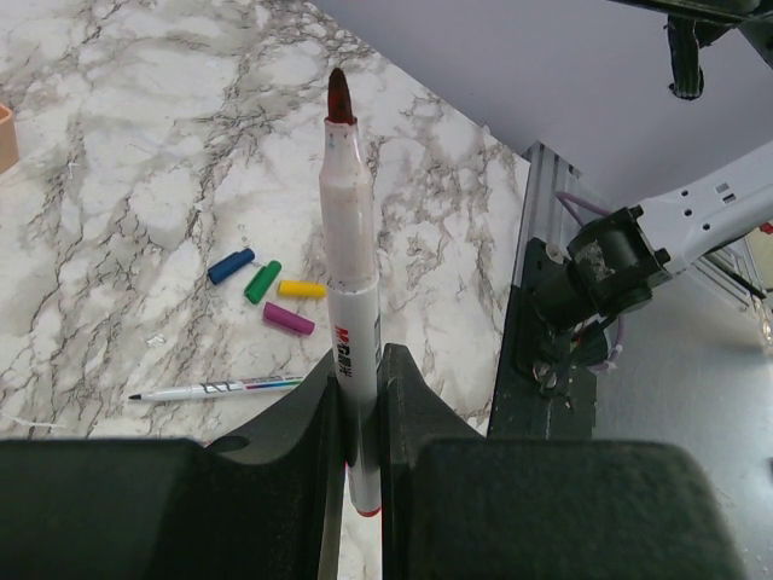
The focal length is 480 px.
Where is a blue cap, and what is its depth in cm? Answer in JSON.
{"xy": [237, 260], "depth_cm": 36.8}
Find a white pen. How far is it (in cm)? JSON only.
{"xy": [344, 175], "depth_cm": 7.0}
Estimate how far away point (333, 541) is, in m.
0.102
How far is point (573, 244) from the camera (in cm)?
46.3
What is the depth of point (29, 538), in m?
0.031
